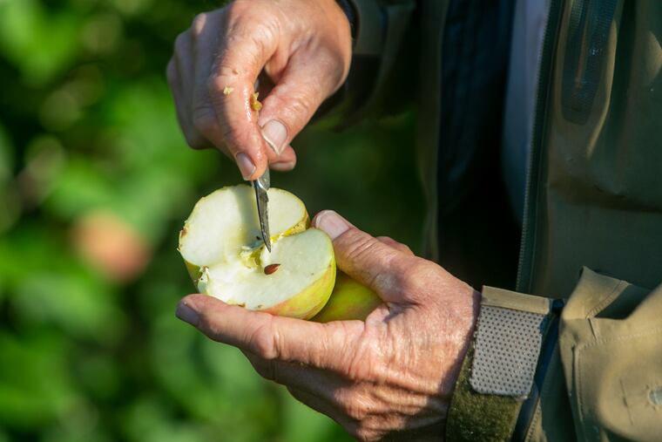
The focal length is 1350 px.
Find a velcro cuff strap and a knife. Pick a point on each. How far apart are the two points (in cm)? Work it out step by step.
Velcro cuff strap: at (508, 343), depth ≈ 58.1 cm
Knife: at (263, 206), depth ≈ 63.3 cm
Difference across the image ≈ 12.3 cm
Depth difference = 63.3 - 58.1 = 5.2 cm
Distance = sqrt(difference across the image^2 + depth difference^2) = sqrt(12.3^2 + 5.2^2) = 13.4 cm
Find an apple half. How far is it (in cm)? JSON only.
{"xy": [248, 258], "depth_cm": 63.1}
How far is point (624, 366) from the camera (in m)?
0.556
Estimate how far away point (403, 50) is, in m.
0.819
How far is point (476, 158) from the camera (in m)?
0.793
